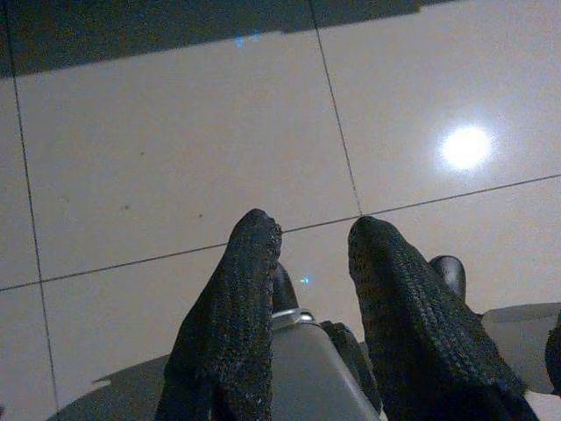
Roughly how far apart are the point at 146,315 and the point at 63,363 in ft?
0.510

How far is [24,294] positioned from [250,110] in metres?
0.499

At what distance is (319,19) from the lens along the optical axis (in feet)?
2.117

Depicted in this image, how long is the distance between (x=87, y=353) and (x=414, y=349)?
2.169 feet

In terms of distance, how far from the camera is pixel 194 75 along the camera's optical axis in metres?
0.627

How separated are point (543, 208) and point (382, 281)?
72.6cm

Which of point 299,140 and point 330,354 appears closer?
point 330,354

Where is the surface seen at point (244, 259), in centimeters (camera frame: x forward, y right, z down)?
(7.7, -0.8, 1.1)

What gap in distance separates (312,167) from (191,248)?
253mm

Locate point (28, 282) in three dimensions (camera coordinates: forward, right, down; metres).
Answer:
(0.592, -0.434, 0.124)

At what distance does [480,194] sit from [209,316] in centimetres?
68.4

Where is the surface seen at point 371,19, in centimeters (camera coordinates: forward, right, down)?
(65.0, 16.3, -35.4)

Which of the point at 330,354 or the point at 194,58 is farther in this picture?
the point at 194,58

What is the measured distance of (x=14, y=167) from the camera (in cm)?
60.5

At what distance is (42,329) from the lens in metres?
0.584

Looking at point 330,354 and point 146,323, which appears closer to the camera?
point 330,354

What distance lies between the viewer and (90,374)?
57.9cm

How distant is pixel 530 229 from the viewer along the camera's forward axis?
634mm

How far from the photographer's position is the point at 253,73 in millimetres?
634

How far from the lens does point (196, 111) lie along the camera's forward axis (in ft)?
2.044

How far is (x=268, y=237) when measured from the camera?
0.090 metres
